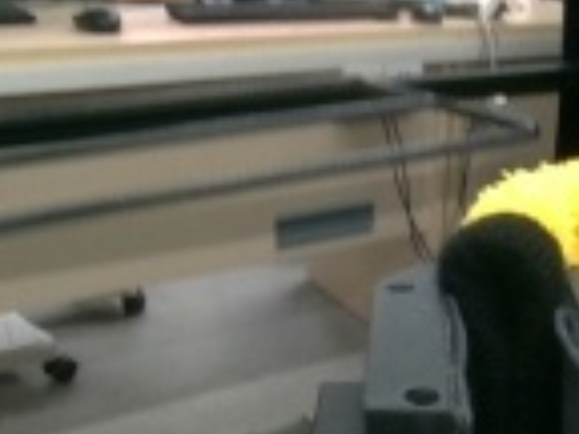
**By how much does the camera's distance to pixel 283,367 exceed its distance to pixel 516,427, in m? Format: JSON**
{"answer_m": 1.76}

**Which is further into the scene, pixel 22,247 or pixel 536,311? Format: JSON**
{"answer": "pixel 22,247"}

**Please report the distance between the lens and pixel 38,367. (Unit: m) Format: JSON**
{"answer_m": 1.87}

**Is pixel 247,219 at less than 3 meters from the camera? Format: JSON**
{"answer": true}

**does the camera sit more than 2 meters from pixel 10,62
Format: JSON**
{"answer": false}

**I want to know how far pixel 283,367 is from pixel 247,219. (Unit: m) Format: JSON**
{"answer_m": 0.42}

